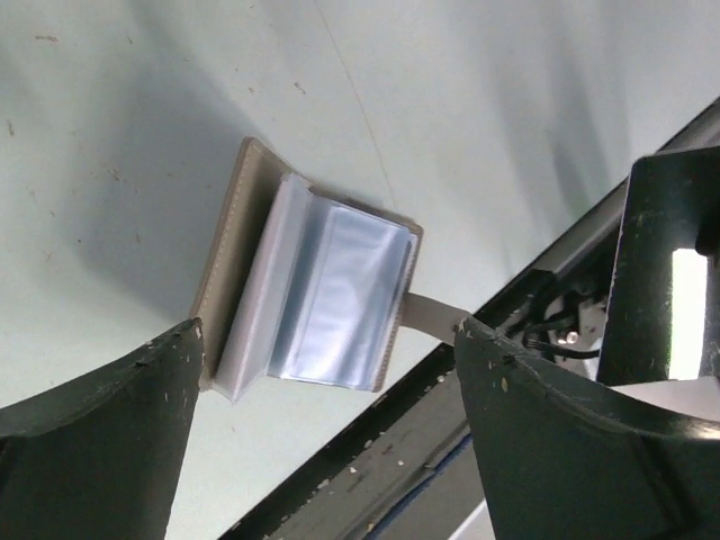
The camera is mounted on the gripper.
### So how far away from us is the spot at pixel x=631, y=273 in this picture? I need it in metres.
Around 0.148 metres

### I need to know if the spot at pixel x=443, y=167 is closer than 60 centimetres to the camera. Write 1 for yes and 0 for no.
1

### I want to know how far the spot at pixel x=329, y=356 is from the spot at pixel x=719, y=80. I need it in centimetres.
Around 49.2 centimetres

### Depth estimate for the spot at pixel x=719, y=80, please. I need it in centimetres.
Around 49.0 centimetres

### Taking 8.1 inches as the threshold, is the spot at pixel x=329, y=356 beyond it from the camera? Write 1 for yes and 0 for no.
1

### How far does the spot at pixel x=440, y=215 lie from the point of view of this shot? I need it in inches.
Around 12.2 inches

